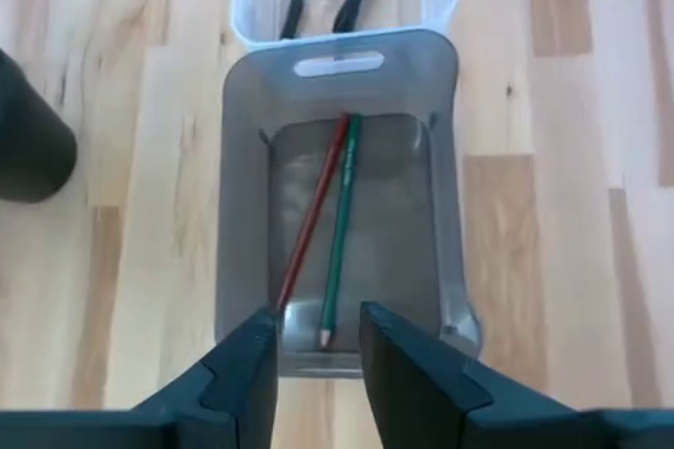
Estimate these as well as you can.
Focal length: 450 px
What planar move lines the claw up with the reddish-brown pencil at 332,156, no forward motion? Jog 32 mm right and 4 mm up.
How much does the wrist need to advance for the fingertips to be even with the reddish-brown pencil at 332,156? Approximately 241 mm.
